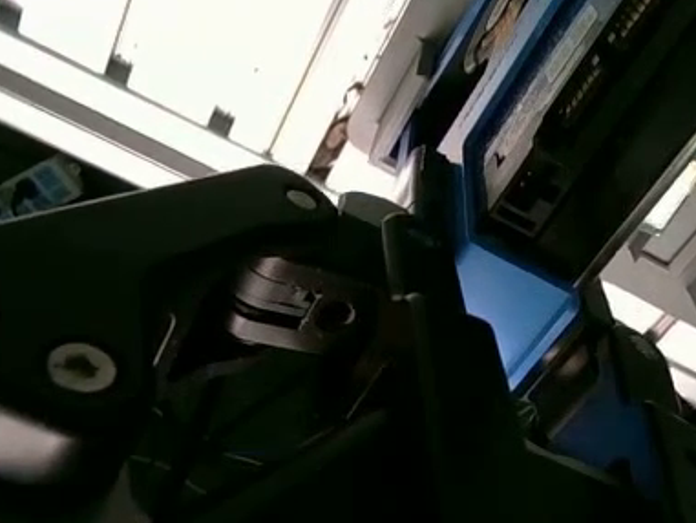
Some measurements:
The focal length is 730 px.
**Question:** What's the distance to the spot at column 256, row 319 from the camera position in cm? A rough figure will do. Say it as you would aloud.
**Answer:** eleven centimetres

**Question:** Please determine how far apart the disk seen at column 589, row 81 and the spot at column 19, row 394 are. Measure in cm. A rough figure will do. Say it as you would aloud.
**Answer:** nine centimetres

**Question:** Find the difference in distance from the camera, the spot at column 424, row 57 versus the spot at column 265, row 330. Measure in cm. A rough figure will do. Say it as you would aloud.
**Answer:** thirteen centimetres

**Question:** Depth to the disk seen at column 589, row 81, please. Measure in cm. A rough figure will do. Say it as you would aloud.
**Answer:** eleven centimetres

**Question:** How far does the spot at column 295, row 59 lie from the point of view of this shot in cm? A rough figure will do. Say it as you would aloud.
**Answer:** twenty-six centimetres

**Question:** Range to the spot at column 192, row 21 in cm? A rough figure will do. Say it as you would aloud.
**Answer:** twenty-six centimetres

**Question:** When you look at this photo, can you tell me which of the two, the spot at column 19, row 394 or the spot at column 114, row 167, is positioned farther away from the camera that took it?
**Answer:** the spot at column 114, row 167

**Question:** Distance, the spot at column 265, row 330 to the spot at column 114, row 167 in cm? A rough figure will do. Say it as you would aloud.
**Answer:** twenty-one centimetres

